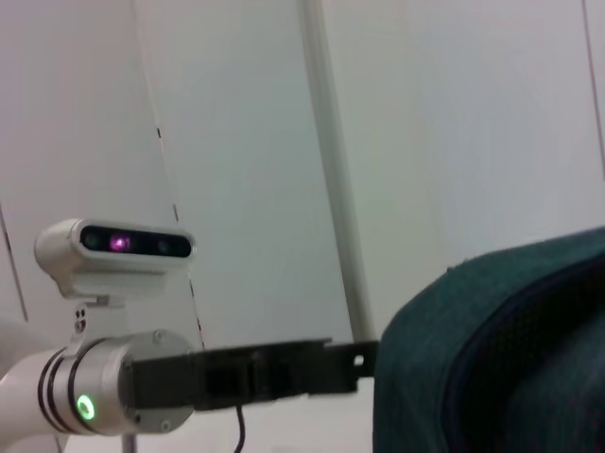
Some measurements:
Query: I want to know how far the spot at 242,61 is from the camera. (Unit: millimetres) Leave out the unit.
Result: 1129
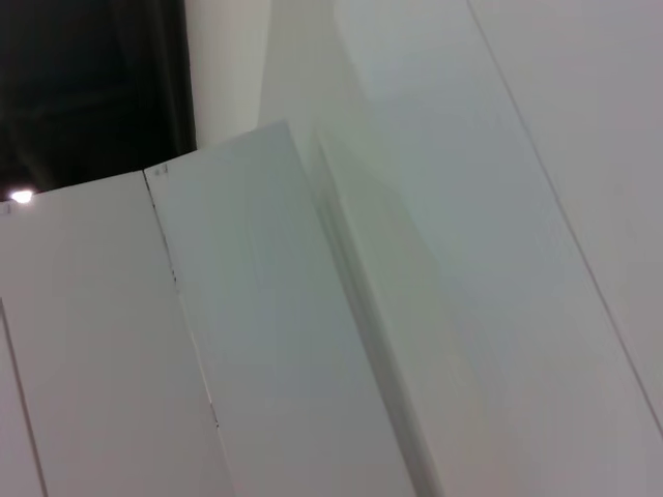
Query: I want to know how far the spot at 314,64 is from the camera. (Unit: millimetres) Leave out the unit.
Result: 1120
